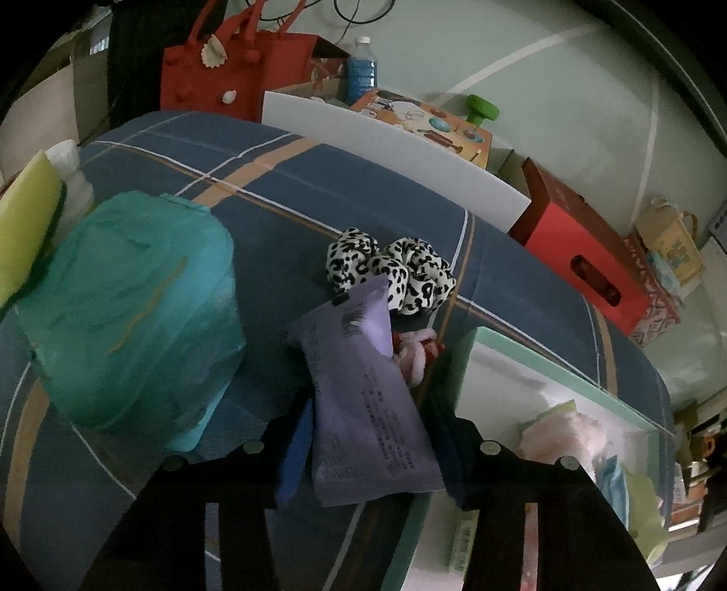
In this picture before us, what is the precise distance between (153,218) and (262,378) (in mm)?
96

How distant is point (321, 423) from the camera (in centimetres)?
10.5

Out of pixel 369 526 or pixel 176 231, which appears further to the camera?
pixel 369 526

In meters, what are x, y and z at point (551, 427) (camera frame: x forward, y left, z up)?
(0.123, -0.102, -0.059)

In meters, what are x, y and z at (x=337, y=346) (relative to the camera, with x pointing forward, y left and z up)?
(0.116, 0.013, -0.011)

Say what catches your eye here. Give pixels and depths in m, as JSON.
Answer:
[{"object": "pink-red scrunchie", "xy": [418, 350], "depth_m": 0.139}, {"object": "green-rimmed white bin", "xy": [564, 377], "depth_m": 0.165}, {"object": "leopard-print scrunchie", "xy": [395, 268], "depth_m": 0.154}, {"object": "teal pouch", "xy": [136, 327], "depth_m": 0.052}, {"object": "purple soft packet", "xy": [367, 408], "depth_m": 0.104}]

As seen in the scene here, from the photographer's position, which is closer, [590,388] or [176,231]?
[176,231]

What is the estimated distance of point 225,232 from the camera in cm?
7.9

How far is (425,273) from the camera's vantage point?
0.604ft

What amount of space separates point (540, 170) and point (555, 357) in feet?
1.42

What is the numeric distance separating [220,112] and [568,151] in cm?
71.2

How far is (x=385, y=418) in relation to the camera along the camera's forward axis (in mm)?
102

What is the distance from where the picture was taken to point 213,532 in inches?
3.47

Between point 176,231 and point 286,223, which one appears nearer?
point 176,231

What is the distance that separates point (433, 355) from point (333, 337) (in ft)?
0.20

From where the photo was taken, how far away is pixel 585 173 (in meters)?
0.43

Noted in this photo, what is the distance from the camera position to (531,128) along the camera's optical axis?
0.43 meters

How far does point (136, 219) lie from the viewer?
0.07m
